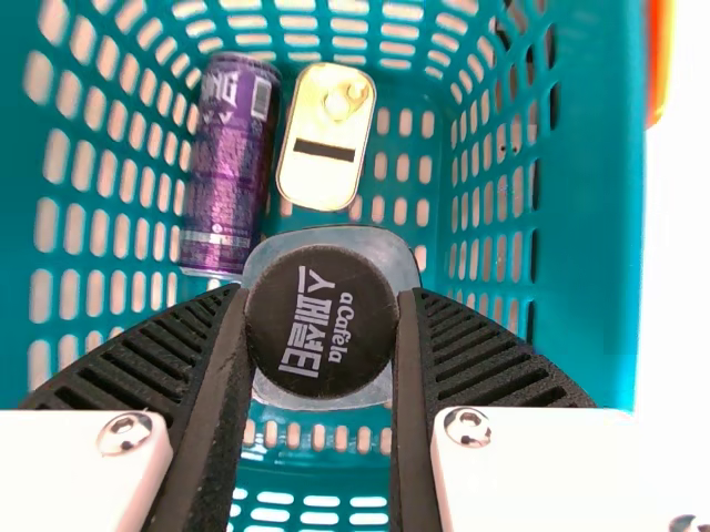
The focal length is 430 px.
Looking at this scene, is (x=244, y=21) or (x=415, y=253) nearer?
(x=244, y=21)

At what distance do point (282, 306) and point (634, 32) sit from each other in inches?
5.79

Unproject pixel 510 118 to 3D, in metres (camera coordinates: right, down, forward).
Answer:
(0.082, -0.075, 0.228)

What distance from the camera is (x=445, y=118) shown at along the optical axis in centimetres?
32.9

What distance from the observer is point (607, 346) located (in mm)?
151

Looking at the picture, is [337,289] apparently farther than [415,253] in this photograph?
No

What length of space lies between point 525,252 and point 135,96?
22.5cm

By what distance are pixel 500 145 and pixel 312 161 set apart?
0.12m

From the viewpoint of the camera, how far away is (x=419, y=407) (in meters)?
0.08

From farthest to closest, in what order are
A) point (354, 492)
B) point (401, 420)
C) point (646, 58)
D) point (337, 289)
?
point (354, 492)
point (646, 58)
point (337, 289)
point (401, 420)

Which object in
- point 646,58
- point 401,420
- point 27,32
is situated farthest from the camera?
point 27,32

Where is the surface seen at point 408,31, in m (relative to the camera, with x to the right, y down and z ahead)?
(0.034, -0.143, 0.270)

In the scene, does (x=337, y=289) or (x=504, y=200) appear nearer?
(x=337, y=289)

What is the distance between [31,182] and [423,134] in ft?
0.83

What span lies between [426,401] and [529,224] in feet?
0.49

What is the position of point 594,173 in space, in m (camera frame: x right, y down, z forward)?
(0.090, -0.032, 0.161)

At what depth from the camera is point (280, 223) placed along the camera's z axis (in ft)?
1.05

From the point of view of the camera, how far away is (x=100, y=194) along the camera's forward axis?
222mm

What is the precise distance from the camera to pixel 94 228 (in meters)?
0.22

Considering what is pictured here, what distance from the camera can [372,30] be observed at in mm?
273

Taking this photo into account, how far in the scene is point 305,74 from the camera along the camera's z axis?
0.934 ft

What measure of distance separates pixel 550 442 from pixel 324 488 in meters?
0.28

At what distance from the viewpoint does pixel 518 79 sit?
0.22m
